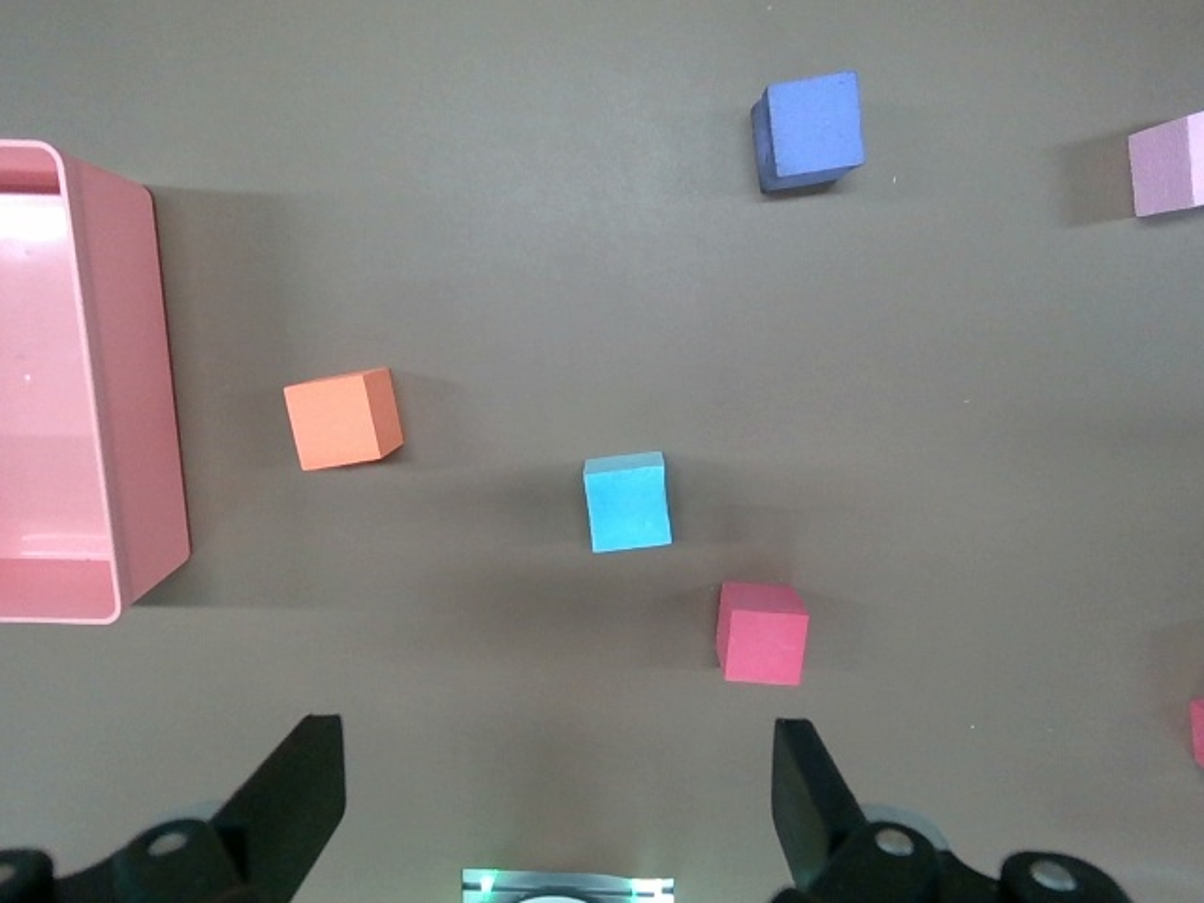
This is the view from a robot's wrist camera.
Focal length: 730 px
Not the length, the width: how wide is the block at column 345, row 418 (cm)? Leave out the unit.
7.7
